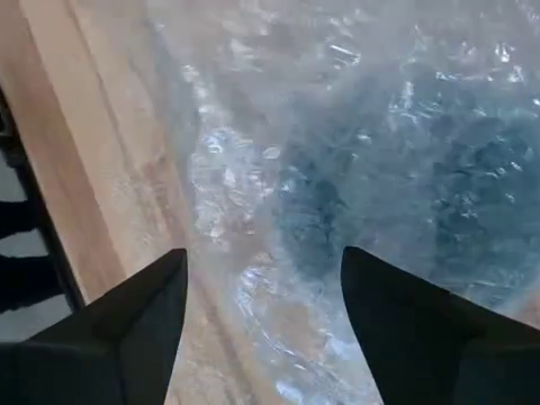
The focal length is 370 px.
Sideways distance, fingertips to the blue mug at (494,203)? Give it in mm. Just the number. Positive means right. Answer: 128
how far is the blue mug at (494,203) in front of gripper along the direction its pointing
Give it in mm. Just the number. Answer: 85
